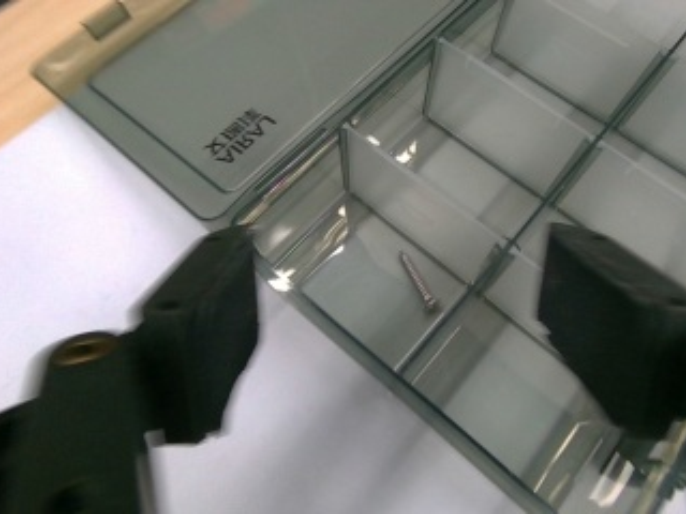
How far does point 399,311 sit from the small metal screw seen at 414,281?
=> 0.5 in.
Am I right that point 35,187 is closer to the camera than point 453,82, or not?
=> No.
I'd like to know how much farther point 485,61 is than point 457,378 from where the camera is.
=> 2.0 in.
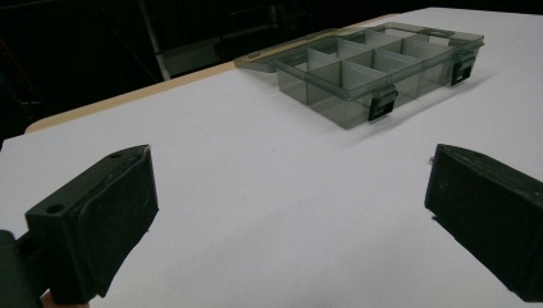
How far does point 85,55 sit from point 146,200?
=> 70.7 in.
Am I right that point 507,94 is closer to the camera than point 85,55, or not?
=> Yes.
I'd like to know how much farther point 461,122 is than point 400,293 from where the camera is.
=> 4.3 in.
